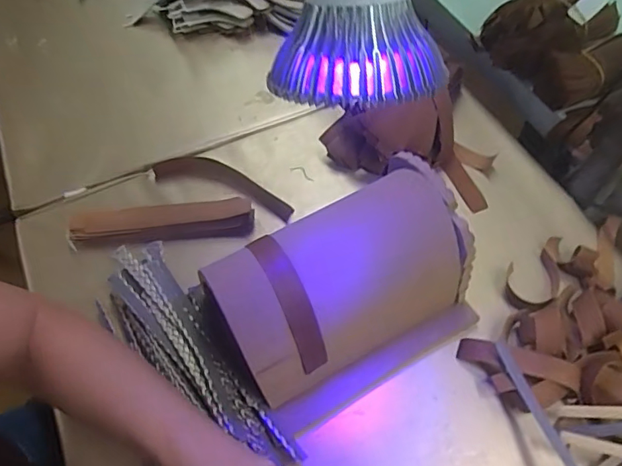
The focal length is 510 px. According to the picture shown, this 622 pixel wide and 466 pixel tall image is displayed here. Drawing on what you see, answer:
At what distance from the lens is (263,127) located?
0.58 metres

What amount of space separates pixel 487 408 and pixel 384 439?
9.0cm

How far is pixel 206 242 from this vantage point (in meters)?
0.50

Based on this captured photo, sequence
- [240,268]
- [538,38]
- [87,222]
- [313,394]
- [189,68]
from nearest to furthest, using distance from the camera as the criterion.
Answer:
[240,268]
[313,394]
[87,222]
[538,38]
[189,68]

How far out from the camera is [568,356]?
0.41 meters

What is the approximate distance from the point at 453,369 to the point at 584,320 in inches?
4.58

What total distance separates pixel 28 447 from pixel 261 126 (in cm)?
39.6

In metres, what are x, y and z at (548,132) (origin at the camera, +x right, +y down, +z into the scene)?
(0.263, -0.111, 0.560)

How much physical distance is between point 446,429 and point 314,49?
0.32 metres

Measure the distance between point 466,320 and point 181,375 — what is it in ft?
0.82

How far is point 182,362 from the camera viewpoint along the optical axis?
1.344ft

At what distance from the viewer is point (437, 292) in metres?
0.43

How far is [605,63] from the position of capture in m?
0.54

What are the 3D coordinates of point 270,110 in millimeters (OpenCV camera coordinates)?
(-48, -143, 591)

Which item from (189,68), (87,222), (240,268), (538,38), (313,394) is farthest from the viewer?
(189,68)

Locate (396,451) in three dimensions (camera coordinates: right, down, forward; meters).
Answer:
(0.068, 0.174, 0.401)

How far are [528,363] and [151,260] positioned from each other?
13.13 inches

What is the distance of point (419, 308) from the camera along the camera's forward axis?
0.42 meters

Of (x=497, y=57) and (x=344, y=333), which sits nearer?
(x=344, y=333)

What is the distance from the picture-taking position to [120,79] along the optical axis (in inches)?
26.83

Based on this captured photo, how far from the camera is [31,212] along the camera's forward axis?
1.698ft

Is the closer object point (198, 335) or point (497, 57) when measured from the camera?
point (198, 335)
